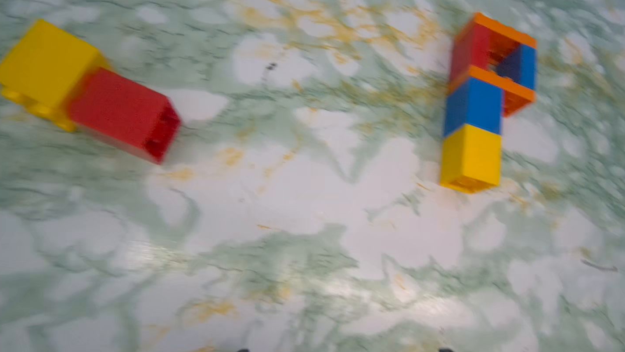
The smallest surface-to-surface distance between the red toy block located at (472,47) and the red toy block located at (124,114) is 22 cm.
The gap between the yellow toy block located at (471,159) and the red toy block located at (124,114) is 19 cm.
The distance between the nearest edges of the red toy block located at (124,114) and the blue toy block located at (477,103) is 20 cm.
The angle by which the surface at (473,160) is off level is 4°.
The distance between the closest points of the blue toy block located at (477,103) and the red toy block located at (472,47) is 1 cm.
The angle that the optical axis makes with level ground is 71°.
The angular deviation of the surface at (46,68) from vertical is 88°.
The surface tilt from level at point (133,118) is 6°.
